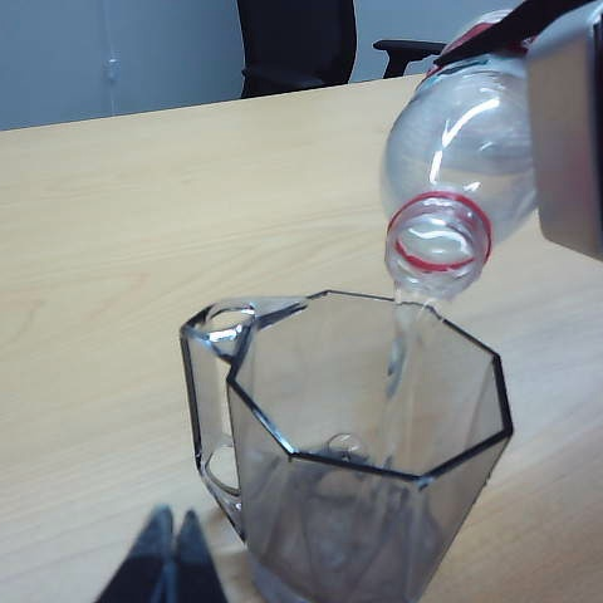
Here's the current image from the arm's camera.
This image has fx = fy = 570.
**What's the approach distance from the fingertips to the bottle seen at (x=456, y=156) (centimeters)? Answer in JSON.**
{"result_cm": 13.8}

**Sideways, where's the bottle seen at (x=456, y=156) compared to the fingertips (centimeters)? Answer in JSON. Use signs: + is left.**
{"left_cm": -8.7}

